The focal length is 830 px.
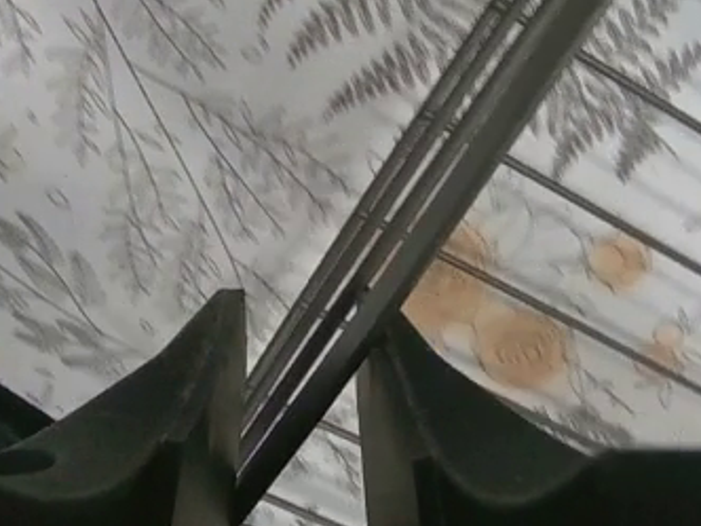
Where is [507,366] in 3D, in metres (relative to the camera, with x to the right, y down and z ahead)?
(0.048, 0.031, 0.261)

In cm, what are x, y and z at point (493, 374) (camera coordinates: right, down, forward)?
(4.4, 3.4, 26.3)

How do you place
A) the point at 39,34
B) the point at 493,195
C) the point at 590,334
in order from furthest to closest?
the point at 590,334
the point at 493,195
the point at 39,34

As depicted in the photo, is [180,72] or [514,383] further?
[514,383]

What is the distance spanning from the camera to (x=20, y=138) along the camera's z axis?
0.219 meters

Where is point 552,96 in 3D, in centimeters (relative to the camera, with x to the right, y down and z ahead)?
(5.4, -4.5, 22.4)

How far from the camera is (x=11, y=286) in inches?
9.39

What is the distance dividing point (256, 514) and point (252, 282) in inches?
3.43

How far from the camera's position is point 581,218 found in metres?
0.241

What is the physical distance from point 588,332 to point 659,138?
0.207 ft

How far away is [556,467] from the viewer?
2.97 inches

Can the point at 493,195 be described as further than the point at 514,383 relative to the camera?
No

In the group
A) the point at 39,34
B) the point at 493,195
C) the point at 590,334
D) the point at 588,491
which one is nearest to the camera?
the point at 588,491

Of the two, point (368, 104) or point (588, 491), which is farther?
point (368, 104)

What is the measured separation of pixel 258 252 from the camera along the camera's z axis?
0.783 ft

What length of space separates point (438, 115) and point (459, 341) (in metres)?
0.080

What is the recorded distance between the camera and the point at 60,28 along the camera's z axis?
0.679ft

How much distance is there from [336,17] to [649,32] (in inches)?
3.25

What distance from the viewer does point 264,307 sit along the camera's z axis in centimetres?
24.6

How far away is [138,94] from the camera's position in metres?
0.216

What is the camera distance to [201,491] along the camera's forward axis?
0.283ft

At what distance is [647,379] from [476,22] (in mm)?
127
